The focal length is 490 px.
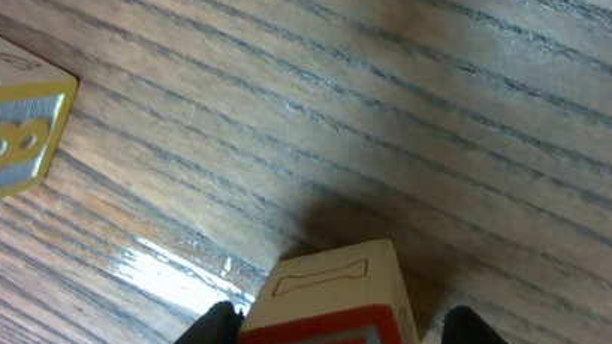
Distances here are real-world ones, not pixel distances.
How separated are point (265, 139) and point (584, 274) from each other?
7.9 cm

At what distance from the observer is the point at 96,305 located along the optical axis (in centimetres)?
13.4

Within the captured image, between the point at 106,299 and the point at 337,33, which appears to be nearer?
the point at 337,33

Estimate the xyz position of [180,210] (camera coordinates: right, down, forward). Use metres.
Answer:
(-0.030, 0.009, 0.121)

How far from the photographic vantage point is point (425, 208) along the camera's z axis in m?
0.11

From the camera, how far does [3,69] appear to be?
4.03 inches

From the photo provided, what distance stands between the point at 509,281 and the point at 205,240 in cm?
7.3

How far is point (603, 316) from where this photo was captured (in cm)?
10.6

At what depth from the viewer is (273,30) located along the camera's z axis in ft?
0.35

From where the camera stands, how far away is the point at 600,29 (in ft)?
0.30

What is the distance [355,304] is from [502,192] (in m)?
0.04

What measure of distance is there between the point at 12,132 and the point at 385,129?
3.07 inches

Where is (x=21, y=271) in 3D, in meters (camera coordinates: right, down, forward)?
(-0.074, 0.026, 0.136)

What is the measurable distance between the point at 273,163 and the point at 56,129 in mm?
52

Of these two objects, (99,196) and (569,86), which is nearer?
(569,86)

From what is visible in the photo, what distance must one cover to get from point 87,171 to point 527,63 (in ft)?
0.34

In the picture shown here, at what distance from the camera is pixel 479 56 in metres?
0.10

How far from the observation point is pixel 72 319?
0.14m

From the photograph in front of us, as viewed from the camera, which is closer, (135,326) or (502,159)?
(502,159)

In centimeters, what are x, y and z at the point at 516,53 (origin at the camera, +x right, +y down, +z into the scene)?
(4.4, -2.5, 9.6)

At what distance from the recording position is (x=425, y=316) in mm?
115
